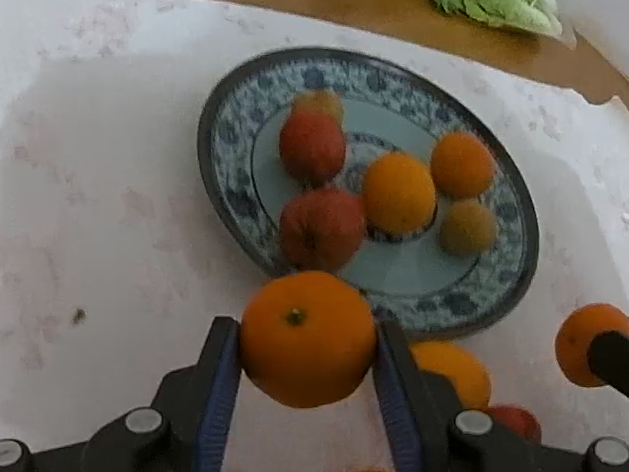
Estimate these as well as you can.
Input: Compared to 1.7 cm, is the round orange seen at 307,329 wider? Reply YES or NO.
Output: YES.
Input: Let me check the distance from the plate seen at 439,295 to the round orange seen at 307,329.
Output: About 10.6 cm.
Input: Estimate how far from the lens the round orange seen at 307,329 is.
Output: About 10.8 cm.
